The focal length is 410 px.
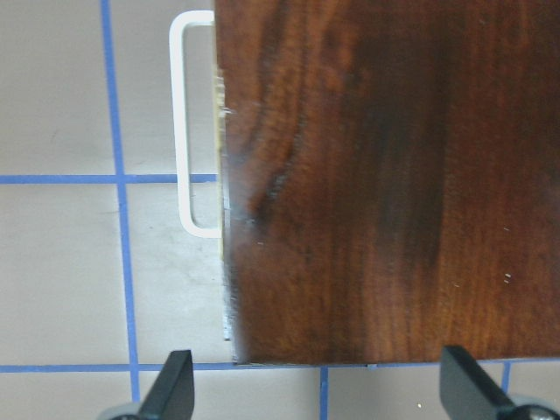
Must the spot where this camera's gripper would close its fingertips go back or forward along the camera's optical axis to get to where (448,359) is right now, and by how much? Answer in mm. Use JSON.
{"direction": "back", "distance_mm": 22}

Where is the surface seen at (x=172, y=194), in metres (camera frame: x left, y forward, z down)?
(0.129, 0.477, -0.020)

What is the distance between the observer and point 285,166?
26.6 centimetres

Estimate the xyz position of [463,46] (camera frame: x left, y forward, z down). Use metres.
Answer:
(-0.115, 0.257, -0.105)

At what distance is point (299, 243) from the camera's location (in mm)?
275

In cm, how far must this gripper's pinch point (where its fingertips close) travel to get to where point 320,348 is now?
13.5

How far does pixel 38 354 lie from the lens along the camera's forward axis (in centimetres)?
50.5

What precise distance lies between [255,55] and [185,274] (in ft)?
1.03

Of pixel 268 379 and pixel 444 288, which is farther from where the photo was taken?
pixel 268 379

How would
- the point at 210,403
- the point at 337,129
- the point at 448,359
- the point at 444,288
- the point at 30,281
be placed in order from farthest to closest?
the point at 210,403 → the point at 30,281 → the point at 444,288 → the point at 337,129 → the point at 448,359

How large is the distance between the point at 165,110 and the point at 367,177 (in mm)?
284

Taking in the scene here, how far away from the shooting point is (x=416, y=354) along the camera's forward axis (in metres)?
0.29

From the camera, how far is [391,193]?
0.891ft

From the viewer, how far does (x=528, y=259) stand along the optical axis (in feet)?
0.93

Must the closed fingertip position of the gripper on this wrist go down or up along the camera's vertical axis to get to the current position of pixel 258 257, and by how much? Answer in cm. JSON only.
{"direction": "up", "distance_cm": 2.6}

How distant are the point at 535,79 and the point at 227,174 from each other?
0.687 feet

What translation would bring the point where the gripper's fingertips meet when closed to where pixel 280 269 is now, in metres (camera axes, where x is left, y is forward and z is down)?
(0.014, 0.118, -0.018)

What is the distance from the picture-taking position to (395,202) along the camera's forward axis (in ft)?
0.89

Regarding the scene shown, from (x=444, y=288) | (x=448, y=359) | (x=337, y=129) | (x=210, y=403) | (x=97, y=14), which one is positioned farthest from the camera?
(x=210, y=403)

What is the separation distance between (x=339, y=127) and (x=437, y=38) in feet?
0.27

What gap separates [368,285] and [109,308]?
0.35 m

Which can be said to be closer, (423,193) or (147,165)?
(423,193)

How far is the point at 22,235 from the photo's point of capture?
480 millimetres

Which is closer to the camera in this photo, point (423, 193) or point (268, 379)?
point (423, 193)

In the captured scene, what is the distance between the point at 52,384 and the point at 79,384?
0.03 meters

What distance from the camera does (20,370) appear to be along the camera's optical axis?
0.51m

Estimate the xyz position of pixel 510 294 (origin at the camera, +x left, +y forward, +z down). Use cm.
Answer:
(-16.1, 28.6, 5.8)
